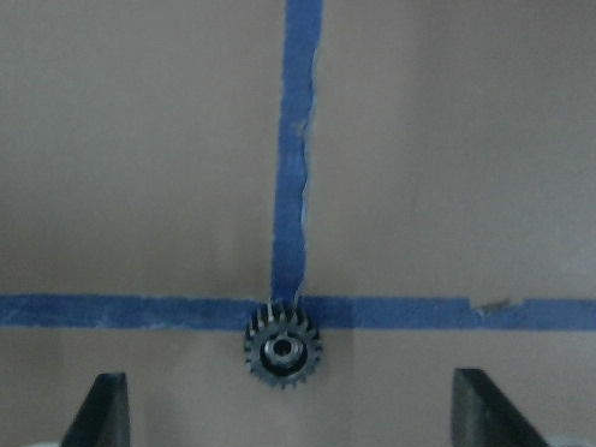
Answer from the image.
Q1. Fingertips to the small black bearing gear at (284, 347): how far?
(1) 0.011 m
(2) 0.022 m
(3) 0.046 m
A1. 1

